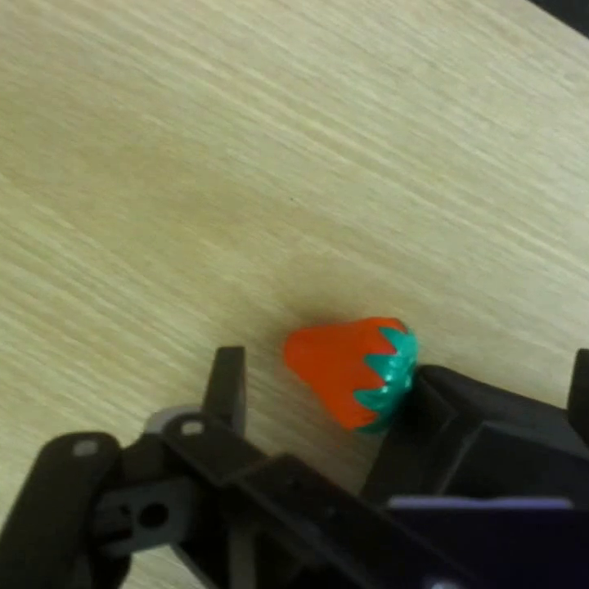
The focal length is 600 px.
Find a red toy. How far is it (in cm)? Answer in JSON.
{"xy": [338, 369], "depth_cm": 21.3}
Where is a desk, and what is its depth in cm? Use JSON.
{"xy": [21, 204], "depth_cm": 23.7}
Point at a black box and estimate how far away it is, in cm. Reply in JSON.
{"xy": [424, 433], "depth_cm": 20.6}
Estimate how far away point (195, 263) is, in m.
0.243
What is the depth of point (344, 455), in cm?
25.8
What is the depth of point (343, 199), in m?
0.241
